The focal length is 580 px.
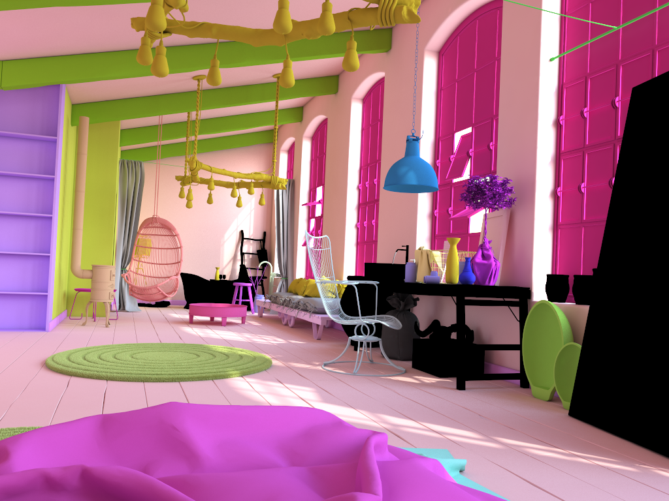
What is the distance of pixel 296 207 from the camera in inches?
454

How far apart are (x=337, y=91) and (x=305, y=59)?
2.26 metres

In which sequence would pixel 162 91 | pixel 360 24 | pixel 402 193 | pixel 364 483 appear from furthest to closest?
pixel 162 91, pixel 402 193, pixel 360 24, pixel 364 483

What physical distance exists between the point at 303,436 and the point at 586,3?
14.6ft

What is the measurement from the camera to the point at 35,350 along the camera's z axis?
5.47 meters

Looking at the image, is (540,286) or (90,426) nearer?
(90,426)

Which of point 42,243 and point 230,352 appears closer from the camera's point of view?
point 230,352

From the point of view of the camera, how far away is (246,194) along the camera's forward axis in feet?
43.5

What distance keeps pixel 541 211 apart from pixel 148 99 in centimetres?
611

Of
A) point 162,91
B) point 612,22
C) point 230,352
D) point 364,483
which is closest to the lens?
point 364,483

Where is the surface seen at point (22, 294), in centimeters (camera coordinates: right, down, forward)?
(-379, 45, 705)

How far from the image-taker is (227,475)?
123 cm

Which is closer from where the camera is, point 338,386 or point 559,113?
point 338,386

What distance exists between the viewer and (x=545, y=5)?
15.9ft

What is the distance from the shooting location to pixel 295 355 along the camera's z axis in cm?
590

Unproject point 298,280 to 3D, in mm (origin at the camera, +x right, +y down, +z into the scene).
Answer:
(-599, 387, 9740)

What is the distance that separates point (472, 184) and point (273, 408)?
355 centimetres

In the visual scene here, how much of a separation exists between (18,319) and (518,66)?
6.27 m

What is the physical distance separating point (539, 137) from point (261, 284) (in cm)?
903

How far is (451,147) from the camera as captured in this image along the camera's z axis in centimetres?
646

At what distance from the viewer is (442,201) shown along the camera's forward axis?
6.60 meters

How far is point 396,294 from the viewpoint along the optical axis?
602cm

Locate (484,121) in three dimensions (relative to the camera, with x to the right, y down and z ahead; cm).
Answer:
(152, -138, 588)
